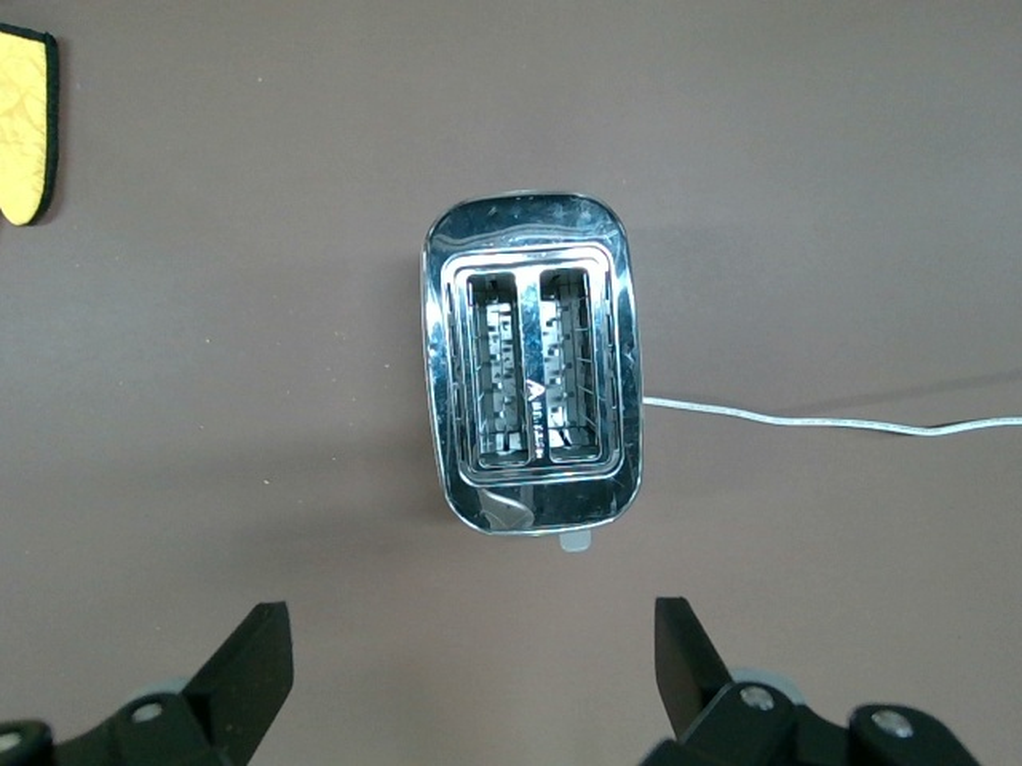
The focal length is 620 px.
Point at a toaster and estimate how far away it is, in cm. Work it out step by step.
Location: (534, 366)
Edge pixels: (517, 196), (548, 531)
Size in the image = sqrt((548 - 517)^2 + (531 - 196)^2) = 336 px
Real size ≈ 24.1 cm
Distance = focal length * real size / size in the image = 620 * 24.1 / 336 = 44.5 cm
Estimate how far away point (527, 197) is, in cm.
43.3
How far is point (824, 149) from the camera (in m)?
0.600
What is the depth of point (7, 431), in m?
0.617
